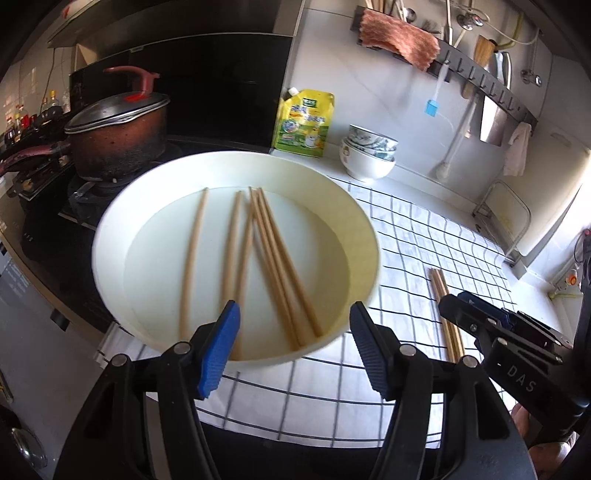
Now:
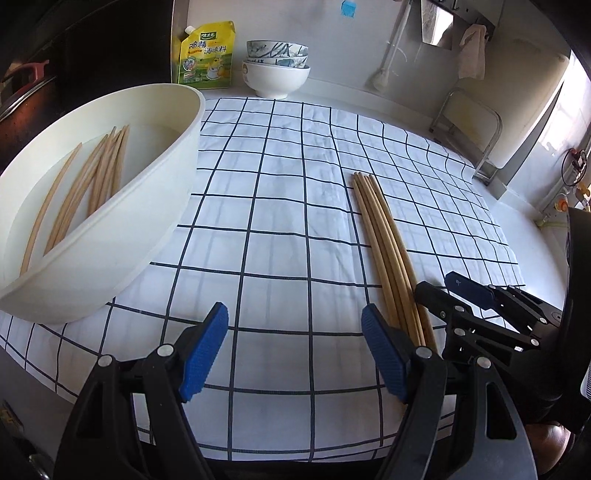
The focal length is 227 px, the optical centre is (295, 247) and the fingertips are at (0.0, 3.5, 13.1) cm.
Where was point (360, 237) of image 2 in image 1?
[436, 317]
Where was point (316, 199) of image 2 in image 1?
[412, 289]
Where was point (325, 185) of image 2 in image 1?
[416, 278]
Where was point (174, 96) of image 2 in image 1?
[317, 182]
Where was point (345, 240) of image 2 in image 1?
[429, 319]
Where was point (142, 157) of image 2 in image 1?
[292, 231]
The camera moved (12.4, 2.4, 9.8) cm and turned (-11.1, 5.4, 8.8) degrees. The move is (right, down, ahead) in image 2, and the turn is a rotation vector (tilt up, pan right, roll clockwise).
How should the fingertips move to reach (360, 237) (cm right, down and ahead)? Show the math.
Match in image 1: (436, 317)
Lens distortion: too large to triangulate
Depth ≈ 19.8 cm
Right of the camera ≈ 5.9 cm
Down from the camera ≈ -0.9 cm
Offset = (right, down, depth) − fingertips = (5.9, -0.9, 19.8) − (0.0, 3.5, 13.1) = (5.9, -4.4, 6.7) cm
Between the fingers? no
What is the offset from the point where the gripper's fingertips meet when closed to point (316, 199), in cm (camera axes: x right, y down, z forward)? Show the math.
Match in image 1: (412, 289)
Lens distortion: too large to triangulate
Depth ≈ 21.4 cm
Right of the camera ≈ 2.0 cm
Down from the camera ≈ -4.7 cm
Offset = (right, down, depth) − fingertips = (2.0, -4.7, 21.4) − (0.0, 3.5, 13.1) = (2.0, -8.2, 8.3) cm
Between the fingers? no
